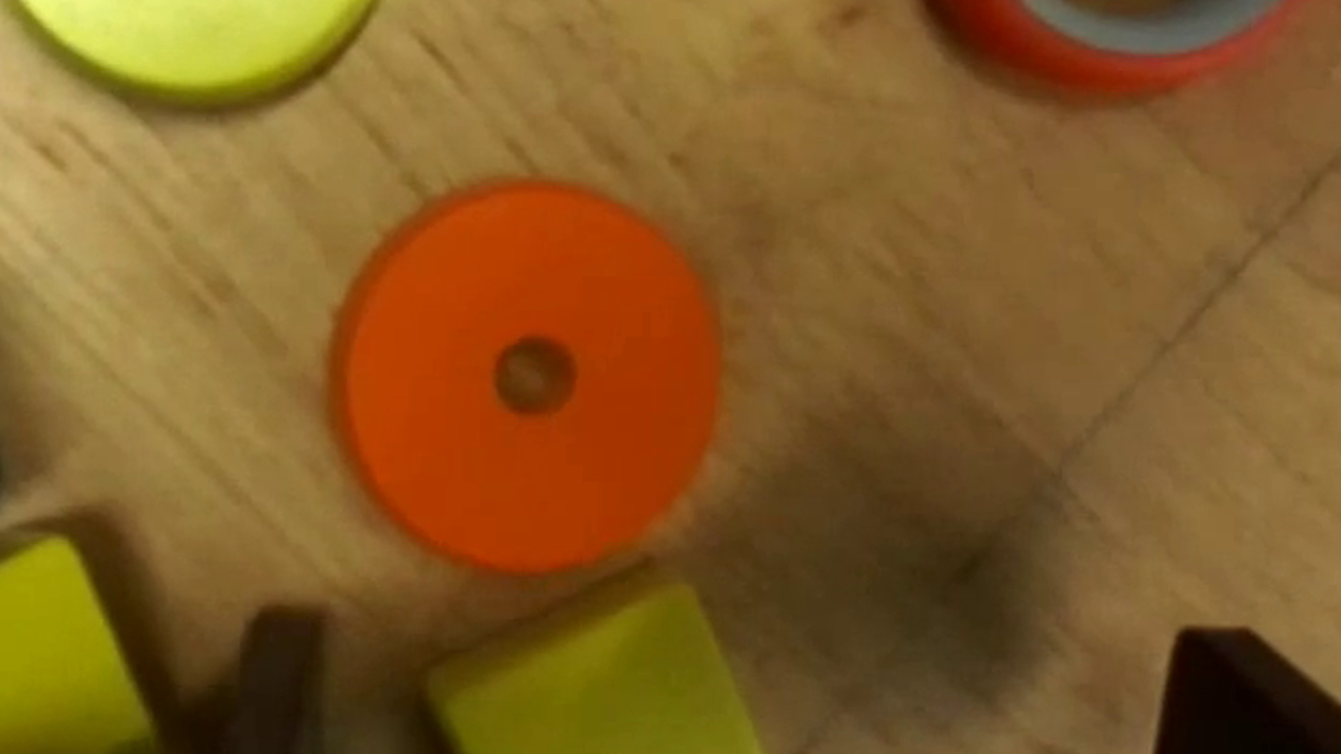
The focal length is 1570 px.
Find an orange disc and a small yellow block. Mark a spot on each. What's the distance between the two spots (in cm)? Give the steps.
Orange disc: at (525, 350), depth ≈ 15.0 cm
Small yellow block: at (592, 714), depth ≈ 15.1 cm
Gap across the image ≈ 3.6 cm
Depth gap = 15.1 - 15.0 = 0.1 cm
Straight-line distance = sqrt(gap across the image^2 + depth gap^2) = sqrt(3.6^2 + 0.1^2) = 3.6 cm
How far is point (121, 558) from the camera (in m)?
0.154
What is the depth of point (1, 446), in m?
0.151
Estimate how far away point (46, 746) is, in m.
0.138
